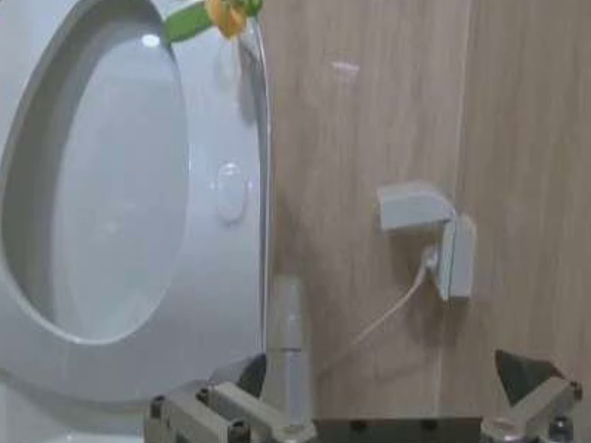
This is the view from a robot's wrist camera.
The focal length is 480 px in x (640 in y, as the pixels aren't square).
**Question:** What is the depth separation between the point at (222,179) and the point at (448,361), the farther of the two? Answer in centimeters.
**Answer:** 37.7cm.

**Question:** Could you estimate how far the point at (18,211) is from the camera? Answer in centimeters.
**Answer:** 62.4cm.

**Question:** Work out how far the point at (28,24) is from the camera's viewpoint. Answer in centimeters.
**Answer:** 62.5cm.

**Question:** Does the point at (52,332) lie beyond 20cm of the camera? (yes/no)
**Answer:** Yes.

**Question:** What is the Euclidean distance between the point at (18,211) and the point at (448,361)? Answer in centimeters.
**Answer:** 74.7cm.

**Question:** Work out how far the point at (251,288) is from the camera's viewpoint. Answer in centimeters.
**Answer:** 54.7cm.

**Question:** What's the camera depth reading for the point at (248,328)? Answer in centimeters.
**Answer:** 55.3cm.

